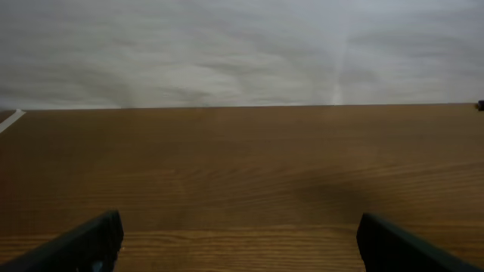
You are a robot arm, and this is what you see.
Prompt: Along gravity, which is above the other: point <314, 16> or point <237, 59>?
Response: point <314, 16>

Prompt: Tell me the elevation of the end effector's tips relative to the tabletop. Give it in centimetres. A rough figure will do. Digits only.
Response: 18

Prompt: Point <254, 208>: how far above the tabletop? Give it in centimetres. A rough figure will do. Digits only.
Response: 0

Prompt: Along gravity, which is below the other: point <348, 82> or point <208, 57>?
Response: point <348, 82>

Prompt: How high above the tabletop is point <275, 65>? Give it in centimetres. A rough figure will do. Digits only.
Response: 10

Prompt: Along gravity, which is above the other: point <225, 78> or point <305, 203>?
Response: point <225, 78>

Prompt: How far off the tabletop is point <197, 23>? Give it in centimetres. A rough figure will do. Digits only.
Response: 20

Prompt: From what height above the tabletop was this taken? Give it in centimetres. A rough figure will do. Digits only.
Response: 26

